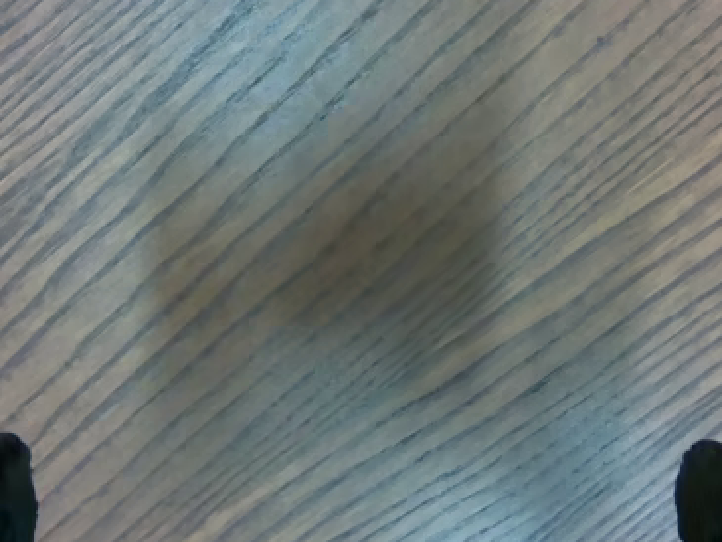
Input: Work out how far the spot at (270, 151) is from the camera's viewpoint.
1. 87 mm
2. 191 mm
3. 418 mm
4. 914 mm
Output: 2.
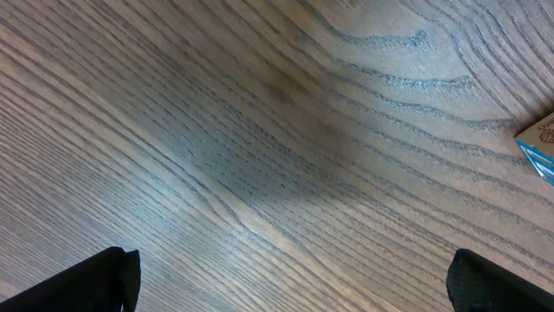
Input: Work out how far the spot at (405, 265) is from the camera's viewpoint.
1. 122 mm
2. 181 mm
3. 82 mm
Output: 2.
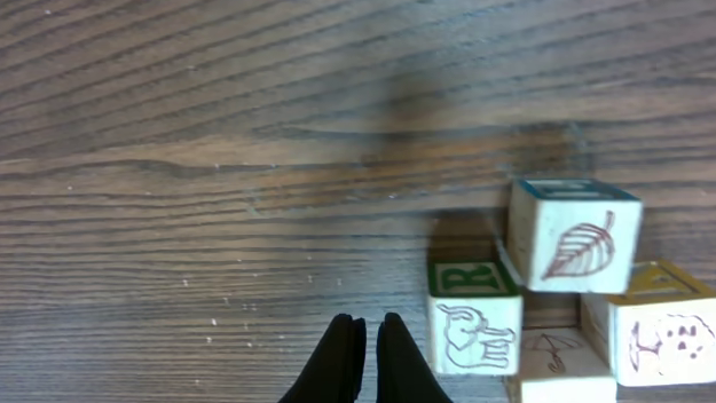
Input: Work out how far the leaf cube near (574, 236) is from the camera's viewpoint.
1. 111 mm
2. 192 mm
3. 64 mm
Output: 1.
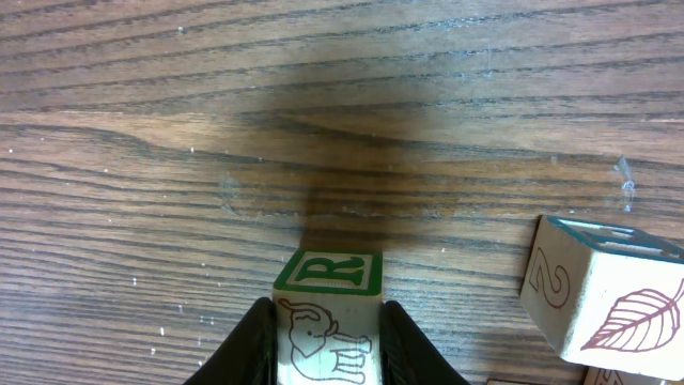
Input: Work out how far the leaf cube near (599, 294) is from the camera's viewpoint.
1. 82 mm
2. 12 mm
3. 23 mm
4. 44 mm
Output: 1.
